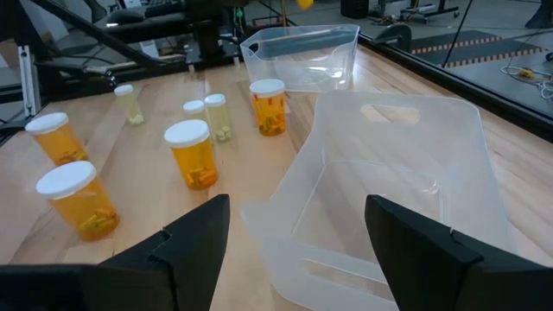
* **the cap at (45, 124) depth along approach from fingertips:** 234 millimetres
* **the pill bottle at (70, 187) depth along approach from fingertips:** 110 millimetres
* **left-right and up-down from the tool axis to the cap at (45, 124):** 290 millimetres to the left, then 27 millimetres down
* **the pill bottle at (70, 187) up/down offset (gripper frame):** 48 millimetres down
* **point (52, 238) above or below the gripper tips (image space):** Below
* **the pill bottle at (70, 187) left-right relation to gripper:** Left
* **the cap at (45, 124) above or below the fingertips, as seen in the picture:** Above
